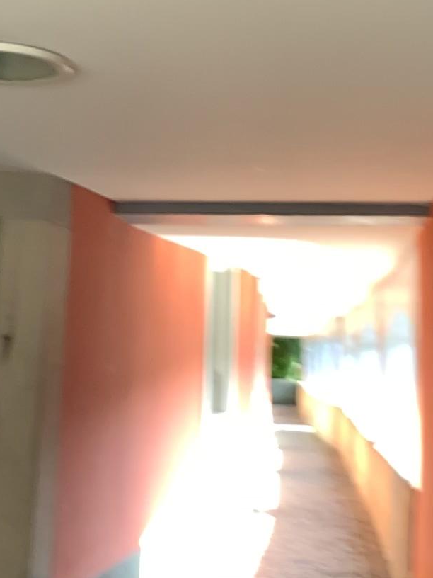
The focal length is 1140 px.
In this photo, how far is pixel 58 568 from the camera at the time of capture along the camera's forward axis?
5050mm

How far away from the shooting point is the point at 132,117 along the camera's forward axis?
3.54 m

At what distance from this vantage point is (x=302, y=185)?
469cm

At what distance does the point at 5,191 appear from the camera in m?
4.66

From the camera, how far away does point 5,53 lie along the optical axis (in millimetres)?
2812

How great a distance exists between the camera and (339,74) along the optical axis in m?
2.95
